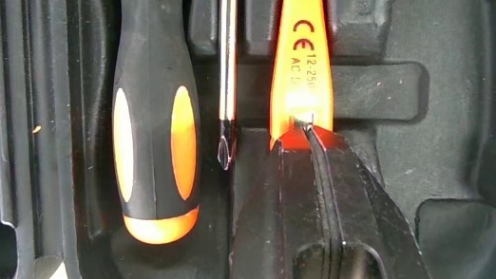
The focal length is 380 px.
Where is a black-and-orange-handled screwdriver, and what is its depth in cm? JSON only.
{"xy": [157, 139], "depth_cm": 9.7}
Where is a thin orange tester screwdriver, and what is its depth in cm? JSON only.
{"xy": [302, 92], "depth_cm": 9.9}
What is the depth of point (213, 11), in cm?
10.3
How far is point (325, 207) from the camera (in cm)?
6.4
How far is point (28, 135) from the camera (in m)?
0.096
